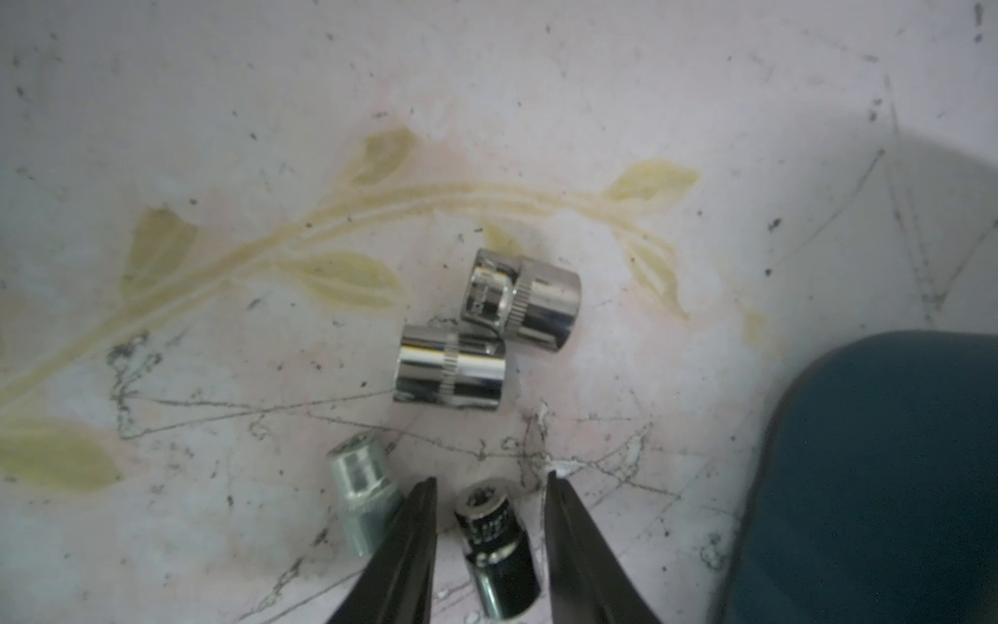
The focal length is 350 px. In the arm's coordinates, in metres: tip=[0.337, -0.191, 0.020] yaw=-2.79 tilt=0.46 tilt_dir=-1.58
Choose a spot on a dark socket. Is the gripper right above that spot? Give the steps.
Dark socket: pixel (498, 546)
Going straight down, the gripper lands at: (492, 502)
Offset right in the image ≈ 0.001 m
Offset up in the image ≈ -0.008 m
Image right, in the arm's axes = (cos(yaw), sin(yaw)) = (cos(-2.79), sin(-2.79)) = (-0.939, -0.344)
Image up, in the arm's axes = (-sin(yaw), cos(yaw)) = (0.344, -0.939)
Move = offset right × image right + offset up × image up = 0.001 × (-0.939, -0.344) + (-0.008) × (0.344, -0.939) = (-0.004, 0.007) m
Target = tip + move = (0.337, -0.191) + (-0.004, 0.007) = (0.333, -0.184) m
Length of the move = √((-0.004)² + 0.007²) = 0.008 m
Lined up (within 0.02 m)? 0.008 < 0.02, so yes
